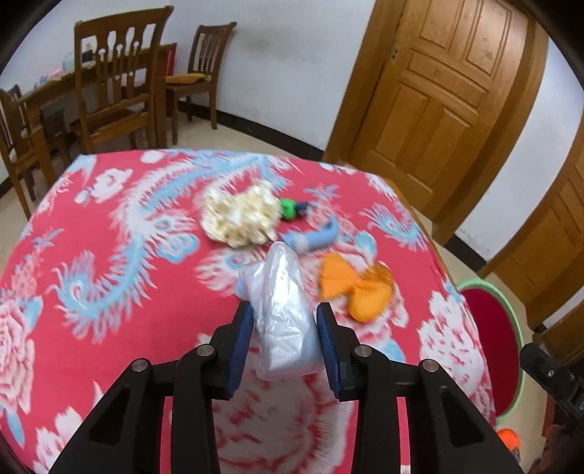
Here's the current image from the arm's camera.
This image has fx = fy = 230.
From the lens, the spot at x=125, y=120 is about 669 millimetres away.
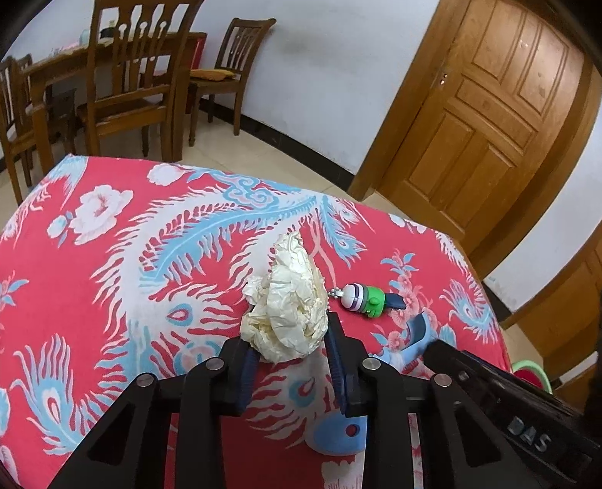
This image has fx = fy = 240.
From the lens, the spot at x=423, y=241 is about 265 millimetres away.
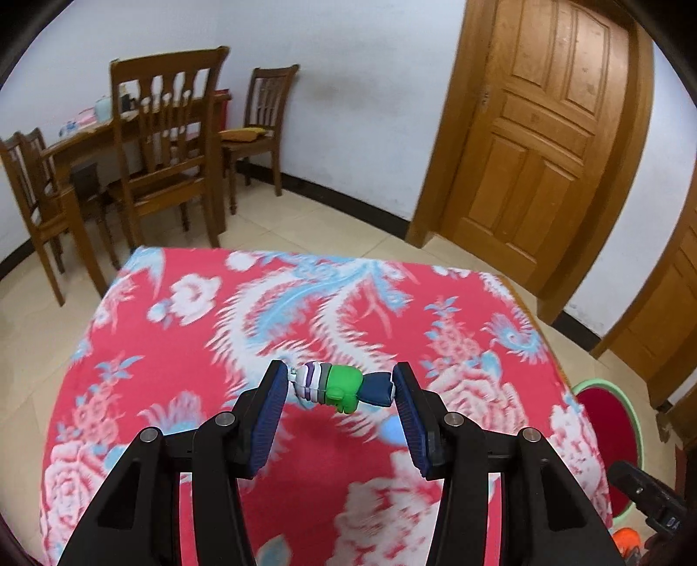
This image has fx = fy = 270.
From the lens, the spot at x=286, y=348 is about 233 millimetres away.
